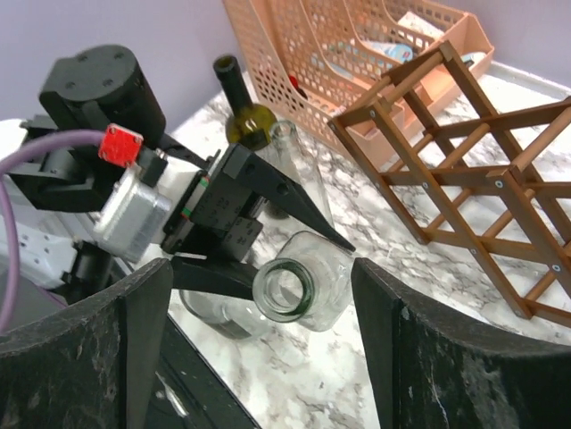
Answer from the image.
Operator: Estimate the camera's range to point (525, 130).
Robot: around 64.3 centimeters
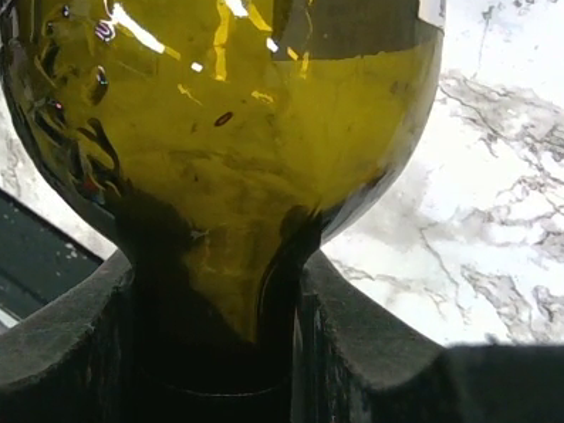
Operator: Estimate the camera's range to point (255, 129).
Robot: around 9.5 centimeters
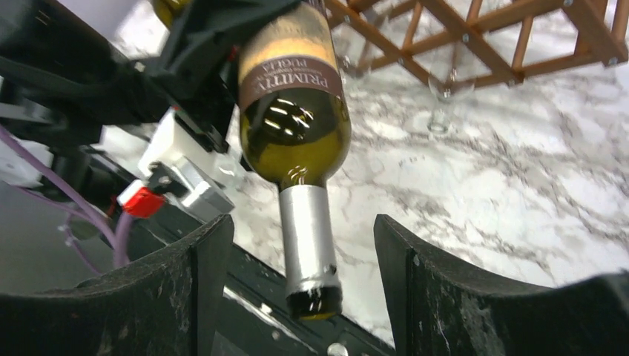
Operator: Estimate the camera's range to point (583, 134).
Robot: around 47.9 centimeters
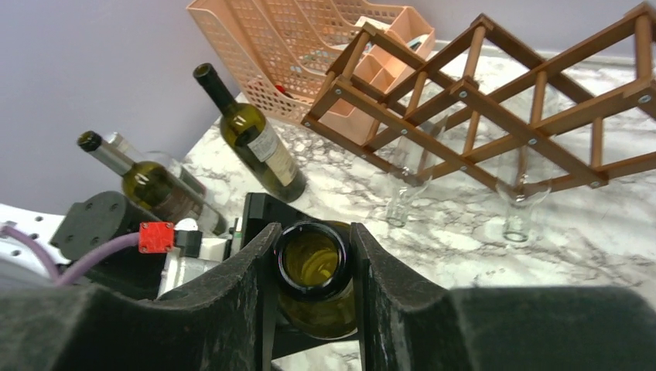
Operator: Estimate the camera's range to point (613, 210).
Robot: around 46.1 centimeters
